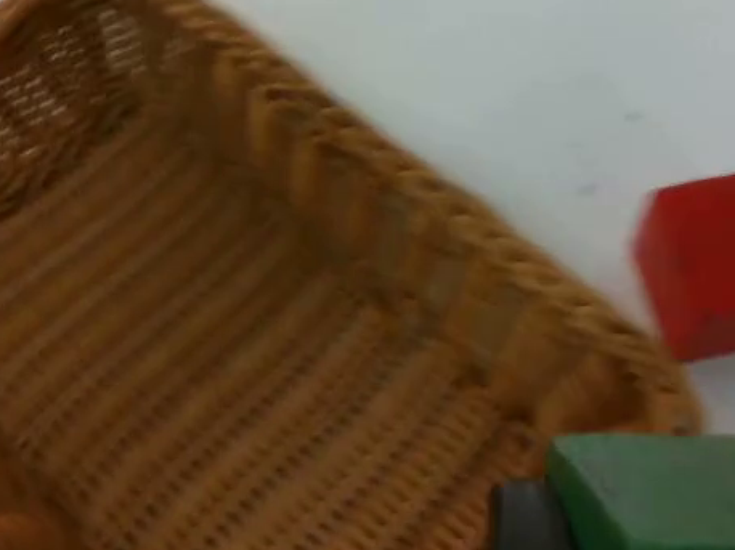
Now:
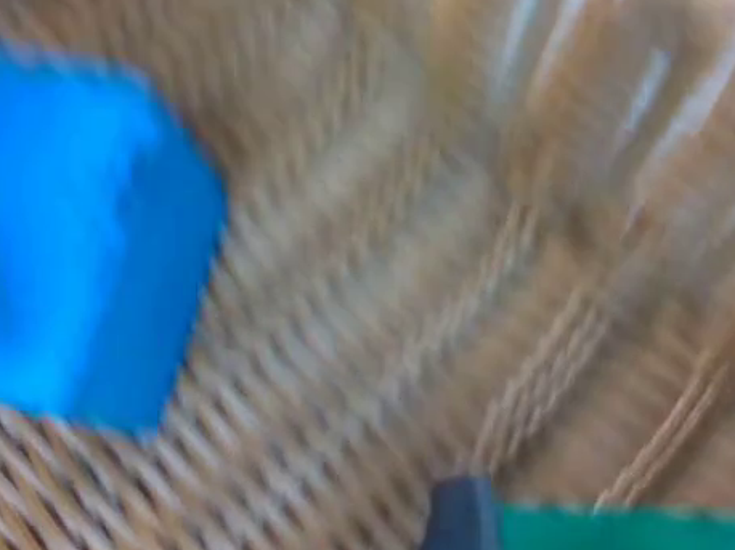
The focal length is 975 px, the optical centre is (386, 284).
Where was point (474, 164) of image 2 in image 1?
[326, 271]
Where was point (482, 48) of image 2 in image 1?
[324, 211]
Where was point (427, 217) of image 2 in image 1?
[301, 300]
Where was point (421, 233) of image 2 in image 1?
[298, 309]
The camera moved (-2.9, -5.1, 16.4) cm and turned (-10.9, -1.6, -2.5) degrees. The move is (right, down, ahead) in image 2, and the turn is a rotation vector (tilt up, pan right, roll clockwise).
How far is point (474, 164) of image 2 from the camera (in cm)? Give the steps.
Same point in image 1: (326, 271)
Lens distortion: small
With the camera's turn undone = (326, 271) rotated by (10.9, 1.6, 2.5) degrees = (357, 81)
Shift in x = 357 - 474 = -117 px
Pixels from centre = 357 - 386 = -29 px
Depth = (focal length * move right - pixels from centre * move ahead) / shift = (975 * (-2.9) - (-29) * 16.4) / (-117) = (-2827.5 - (-475.6)) / (-117) = -2351.9 / (-117) = 20.1 cm
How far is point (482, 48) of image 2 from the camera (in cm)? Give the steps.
Same point in image 1: (324, 211)
Lens distortion: small
With the camera's turn undone = (324, 211) rotated by (10.9, 1.6, 2.5) degrees = (357, 18)
Shift in x = 357 - 482 = -125 px
Pixels from centre = 357 - 386 = -29 px
Depth = (focal length * move right - pixels from centre * move ahead) / shift = (975 * (-2.9) - (-29) * 16.4) / (-125) = (-2827.5 - (-475.6)) / (-125) = -2351.9 / (-125) = 18.8 cm
